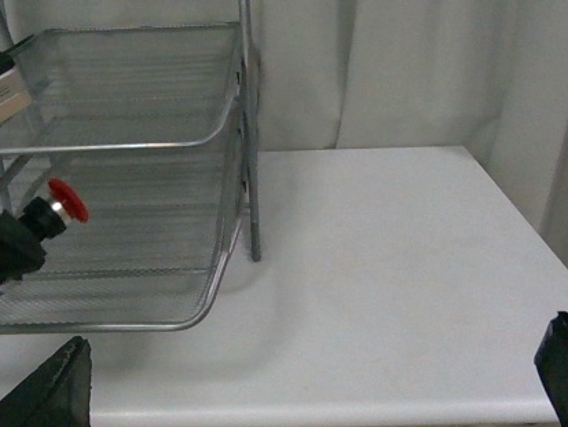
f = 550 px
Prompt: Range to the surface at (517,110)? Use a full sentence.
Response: Looking through the camera, the surface at (517,110) is about 73.4 centimeters away.

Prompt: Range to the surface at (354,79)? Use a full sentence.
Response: Looking through the camera, the surface at (354,79) is about 73.9 centimeters away.

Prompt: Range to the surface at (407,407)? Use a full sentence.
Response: Looking through the camera, the surface at (407,407) is about 41.8 centimeters away.

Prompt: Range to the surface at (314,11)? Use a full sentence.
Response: Looking through the camera, the surface at (314,11) is about 68.7 centimeters away.

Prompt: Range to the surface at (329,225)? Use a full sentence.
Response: Looking through the camera, the surface at (329,225) is about 63.6 centimeters away.

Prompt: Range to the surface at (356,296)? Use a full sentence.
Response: Looking through the camera, the surface at (356,296) is about 53.0 centimeters away.

